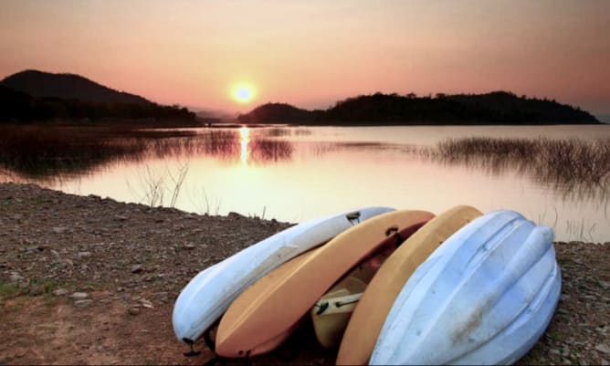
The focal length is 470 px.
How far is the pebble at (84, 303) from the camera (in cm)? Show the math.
Edge pixels: (74, 304), (92, 302)
Actual span ≈ 13.7 cm
Apparent span = sqrt((92 - 74)^2 + (304 - 302)^2) = 18 px
Distance from the camera = focal length * actual span / apparent span = 470 * 13.7 / 18 = 357.7 cm
